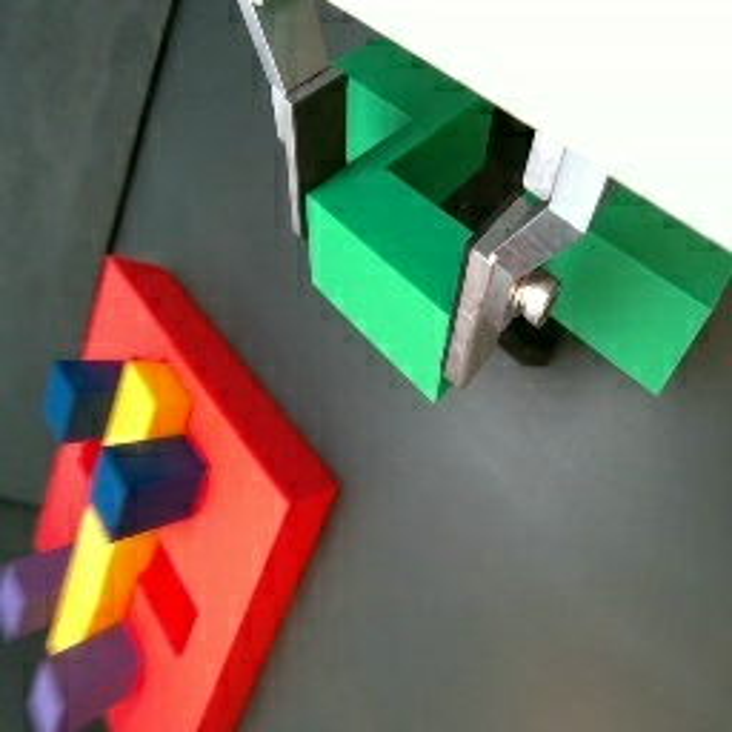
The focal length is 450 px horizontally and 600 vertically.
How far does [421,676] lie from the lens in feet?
0.877

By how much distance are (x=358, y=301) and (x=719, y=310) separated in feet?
0.525

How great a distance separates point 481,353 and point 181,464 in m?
0.217

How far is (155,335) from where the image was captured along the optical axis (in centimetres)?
32.3

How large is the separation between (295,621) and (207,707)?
6.9cm

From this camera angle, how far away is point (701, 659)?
0.643ft

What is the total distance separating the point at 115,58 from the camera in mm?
397

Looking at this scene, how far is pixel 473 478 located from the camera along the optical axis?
0.826 ft

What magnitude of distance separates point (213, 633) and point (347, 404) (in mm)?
141

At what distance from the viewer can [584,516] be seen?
0.221 meters

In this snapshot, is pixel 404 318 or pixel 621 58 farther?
pixel 404 318

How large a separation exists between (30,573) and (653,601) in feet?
1.328

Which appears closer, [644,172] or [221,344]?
[644,172]

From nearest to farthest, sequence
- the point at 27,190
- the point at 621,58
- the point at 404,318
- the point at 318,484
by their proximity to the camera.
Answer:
the point at 621,58, the point at 404,318, the point at 318,484, the point at 27,190

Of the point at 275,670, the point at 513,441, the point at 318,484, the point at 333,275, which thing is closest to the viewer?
the point at 333,275

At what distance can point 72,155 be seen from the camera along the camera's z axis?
41.6 centimetres

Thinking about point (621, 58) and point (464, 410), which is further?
point (464, 410)

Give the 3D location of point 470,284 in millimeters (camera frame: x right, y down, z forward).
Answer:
(29, -16, 116)

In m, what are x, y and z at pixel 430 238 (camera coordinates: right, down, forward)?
(0.025, -0.033, 0.151)

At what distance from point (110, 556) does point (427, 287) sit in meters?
0.280

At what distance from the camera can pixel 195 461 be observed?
29.2 cm

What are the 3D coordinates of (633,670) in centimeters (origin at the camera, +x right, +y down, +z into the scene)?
(13.0, 10.7, 20.9)

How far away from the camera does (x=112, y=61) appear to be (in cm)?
39.8
